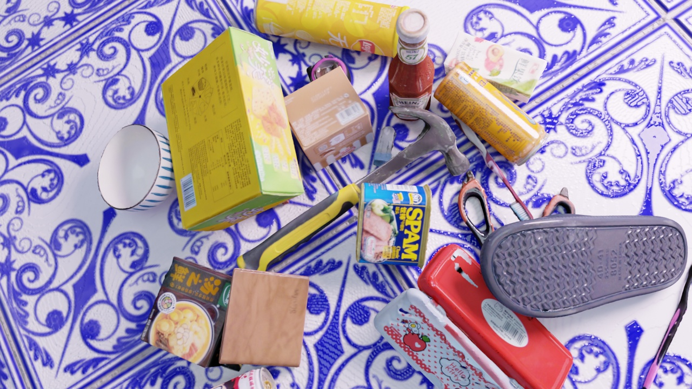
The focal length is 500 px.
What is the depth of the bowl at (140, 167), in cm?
67.7
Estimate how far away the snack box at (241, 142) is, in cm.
62.1
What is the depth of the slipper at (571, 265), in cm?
57.8
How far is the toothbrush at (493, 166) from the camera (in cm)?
64.3
